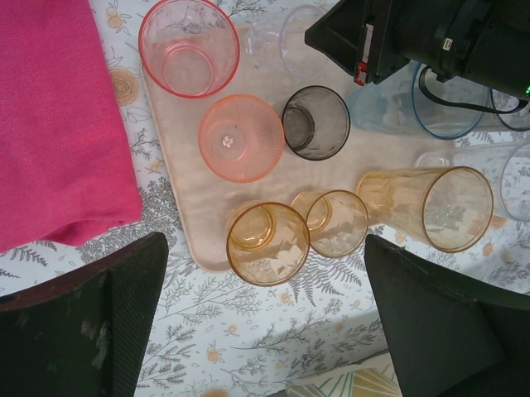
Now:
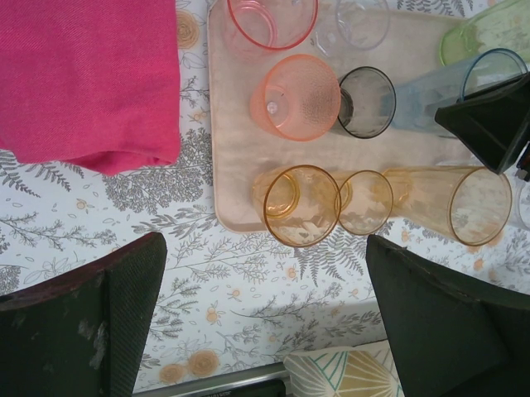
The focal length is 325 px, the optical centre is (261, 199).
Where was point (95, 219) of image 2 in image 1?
hidden
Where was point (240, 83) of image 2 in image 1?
[190, 124]
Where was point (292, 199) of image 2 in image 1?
[269, 227]
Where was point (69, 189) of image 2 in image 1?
[45, 264]
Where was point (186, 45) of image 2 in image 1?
[128, 101]
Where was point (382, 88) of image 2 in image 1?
[334, 103]
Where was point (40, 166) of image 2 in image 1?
[12, 249]
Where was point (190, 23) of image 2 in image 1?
[126, 78]
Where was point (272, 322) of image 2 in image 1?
[275, 350]
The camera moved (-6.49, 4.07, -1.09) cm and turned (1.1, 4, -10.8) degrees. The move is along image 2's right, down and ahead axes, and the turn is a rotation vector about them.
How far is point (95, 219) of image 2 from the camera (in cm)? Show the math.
In image 1: hidden, so can't triangulate
Estimated depth ≈ 35.6 cm
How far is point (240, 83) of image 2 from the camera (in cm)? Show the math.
In image 1: (190, 124)
Lens distortion: small
Corrected for the turn = (190, 124) rotated by (-1.1, -4, 10.8) degrees = (181, 115)
Disparity in x = 181 - 240 = -59 px
Pixels from centre = 181 - 261 = -80 px
Depth = (focal length · move right - pixels from centre · move ahead) / disparity = (325 · (-6.49) - (-80) · (-1.09)) / (-59) = (-2109.25 - 87.2) / (-59) = -2196.45 / (-59) = 37.2 cm
